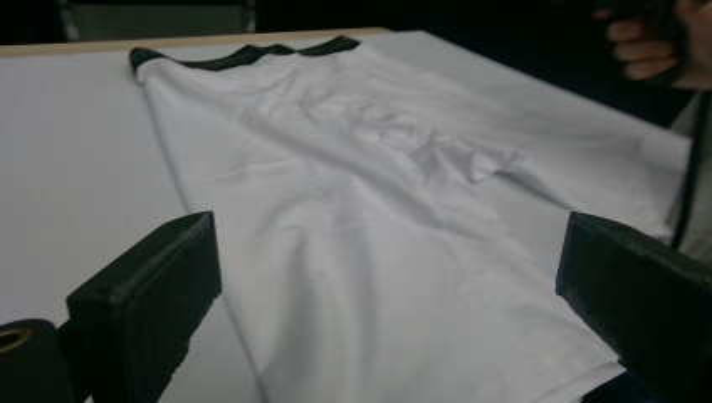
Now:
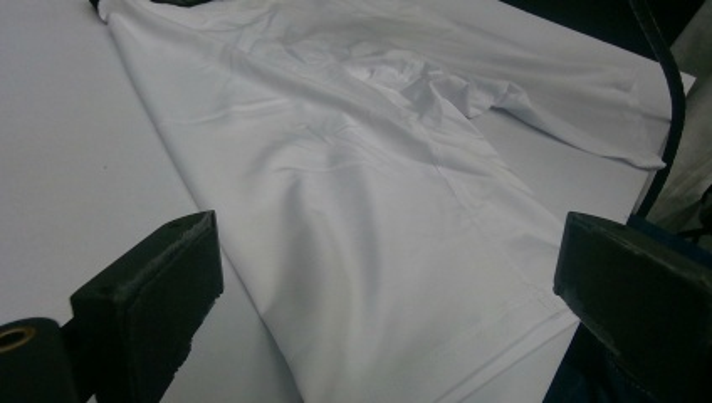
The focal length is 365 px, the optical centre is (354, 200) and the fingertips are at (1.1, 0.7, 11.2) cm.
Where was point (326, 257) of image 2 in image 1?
[326, 318]
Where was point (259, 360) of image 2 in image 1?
out of view
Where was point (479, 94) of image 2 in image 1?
[484, 159]
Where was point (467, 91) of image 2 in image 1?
[472, 156]
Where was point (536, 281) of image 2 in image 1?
[535, 352]
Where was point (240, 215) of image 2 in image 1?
[247, 273]
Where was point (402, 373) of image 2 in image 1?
out of view
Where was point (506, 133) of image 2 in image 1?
[510, 198]
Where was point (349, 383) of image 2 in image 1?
out of view
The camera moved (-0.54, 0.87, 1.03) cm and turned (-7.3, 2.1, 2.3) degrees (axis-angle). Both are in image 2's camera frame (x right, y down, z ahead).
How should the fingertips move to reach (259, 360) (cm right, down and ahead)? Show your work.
Same point in image 1: out of view, so can't triangulate
Depth by eye: about 14.0 cm
Right of the camera = (x - centre x) * depth / focal length = (259 - 354) * 14.0 / 365 = -3.6 cm
Down from the camera = (y - centre y) * depth / focal length = (360 - 200) * 14.0 / 365 = 6.1 cm
Offset = (right, down, depth) - fingertips = (-3.6, 6.1, 14.0) - (1.1, 0.7, 11.2) = (-4.7, 5.4, 2.8) cm
Between the fingers? no
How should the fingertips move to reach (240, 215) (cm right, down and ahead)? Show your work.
Same point in image 1: (247, 273)
Lens distortion: small
With the camera's turn undone = (247, 273) rotated by (7.3, -2.1, -2.3) degrees = (236, 231)
Parallax in y = 231 - 215 = 16 px
Pixels from centre = 231 - 200 = 31 px
Depth = (focal length * move down - pixels from centre * move ahead) / parallax = (365 * 0.87 - 31 * 1.03) / 16 = (317.55 - 31.93) / 16 = 285.62 / 16 = 17.9 cm
Right of the camera = (x - centre x) * depth / focal length = (240 - 354) * 17.9 / 365 = -5.6 cm
Down from the camera = (y - centre y) * depth / focal length = (215 - 200) * 17.9 / 365 = 0.7 cm
Offset = (right, down, depth) - fingertips = (-5.6, 0.7, 17.9) - (1.1, 0.7, 11.2) = (-6.7, 0.0, 6.7) cm
Between the fingers? no
